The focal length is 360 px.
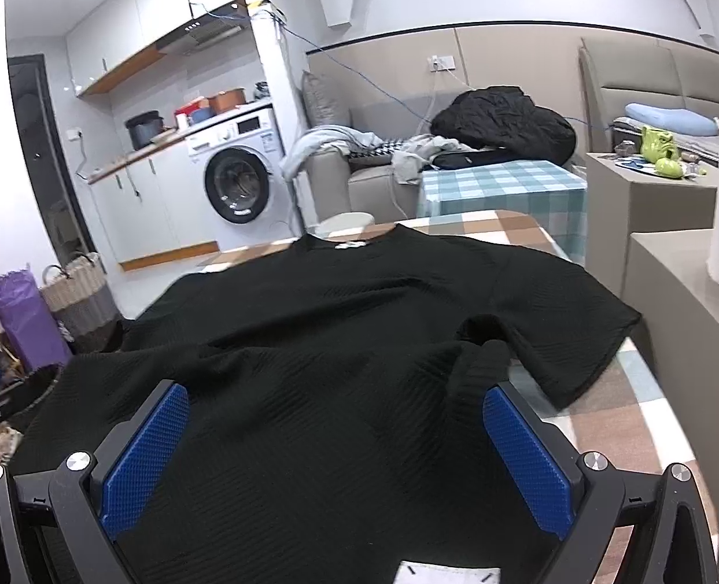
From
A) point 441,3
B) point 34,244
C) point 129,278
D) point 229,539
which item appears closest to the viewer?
point 229,539

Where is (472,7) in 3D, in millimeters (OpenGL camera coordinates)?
(1039, 2447, -2194)

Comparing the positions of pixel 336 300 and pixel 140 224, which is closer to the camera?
pixel 336 300

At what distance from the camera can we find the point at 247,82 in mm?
2651

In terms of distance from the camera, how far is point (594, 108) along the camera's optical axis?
238.1cm

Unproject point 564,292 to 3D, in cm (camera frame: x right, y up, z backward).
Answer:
(24.3, -0.2, -36.5)

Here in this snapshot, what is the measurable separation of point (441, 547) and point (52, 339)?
2054 millimetres

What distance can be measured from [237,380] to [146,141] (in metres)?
3.065

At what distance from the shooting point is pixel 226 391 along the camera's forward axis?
0.342m

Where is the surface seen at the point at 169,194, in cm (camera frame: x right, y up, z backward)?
(-162.7, 84.1, -262.2)

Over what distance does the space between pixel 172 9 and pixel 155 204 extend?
5.895 ft

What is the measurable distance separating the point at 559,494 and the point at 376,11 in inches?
131.79

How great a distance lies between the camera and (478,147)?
1.884 m

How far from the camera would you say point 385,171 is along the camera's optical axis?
213.2cm

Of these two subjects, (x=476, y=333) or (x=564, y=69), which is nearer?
(x=476, y=333)

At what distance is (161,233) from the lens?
2831 mm

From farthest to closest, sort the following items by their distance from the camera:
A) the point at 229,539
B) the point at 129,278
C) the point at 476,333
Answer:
1. the point at 129,278
2. the point at 476,333
3. the point at 229,539

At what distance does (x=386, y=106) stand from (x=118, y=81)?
2.765 meters

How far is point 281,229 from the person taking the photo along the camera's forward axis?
2.575 metres

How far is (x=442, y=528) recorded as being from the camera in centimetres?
18.7

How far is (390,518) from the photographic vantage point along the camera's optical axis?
0.200 metres

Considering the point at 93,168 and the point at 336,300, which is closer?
the point at 336,300

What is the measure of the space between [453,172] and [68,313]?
2.200 meters
